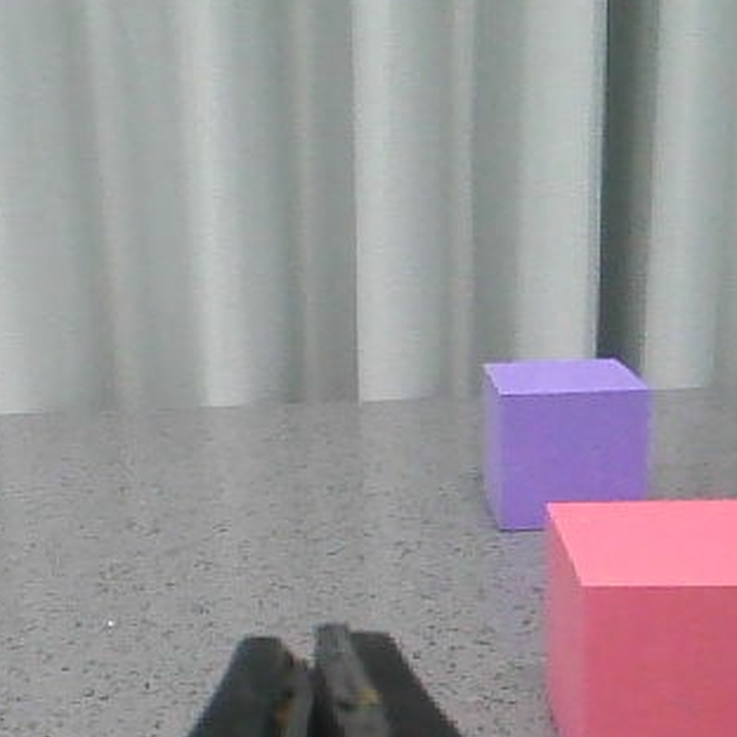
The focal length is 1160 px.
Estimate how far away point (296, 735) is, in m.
0.101
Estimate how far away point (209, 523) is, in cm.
51.1
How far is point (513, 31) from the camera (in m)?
0.673
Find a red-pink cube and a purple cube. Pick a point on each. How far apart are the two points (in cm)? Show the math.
Red-pink cube: pixel (688, 612), depth: about 28.0 cm
Purple cube: pixel (568, 419), depth: about 47.3 cm
Gap in the image plane: about 5.3 cm
Depth gap = 47.3 - 28.0 = 19.3 cm
Total distance = sqrt(gap in the image plane^2 + depth gap^2) = sqrt(5.3^2 + 19.3^2) = 20.0 cm
